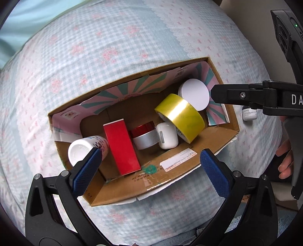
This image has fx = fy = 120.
What distance is the red-lidded silver jar at (145, 136) from the camera at in centimetres? Digits only. Answer: 20.7
Which is nearer in depth, the white earbud case at (168, 136) or pixel (234, 94)? Answer: pixel (234, 94)
Find out if the red carton at (121, 146) is farther than 10cm from the camera
True or false? Answer: true
If you measured from the camera, would pixel (222, 59) or pixel (229, 139) be closer? Answer: pixel (229, 139)
Can you estimate how far the red carton at (121, 146) is from the red-lidded silver jar at (145, 136) in centimetres? Digits only. Answer: 4.7
I want to know how far pixel (222, 59) is from pixel (229, 139). Answer in centimetres. Digits only. Answer: 28.3
Give an estimate of the distance between the white earbud case at (168, 136) and pixel (87, 96). Answer in centimetres. Digits only. Answer: 17.3
Estimate how far pixel (198, 44) lies from pixel (153, 202) in the physical scene. Answer in centimetres. Digits only. Answer: 47.6
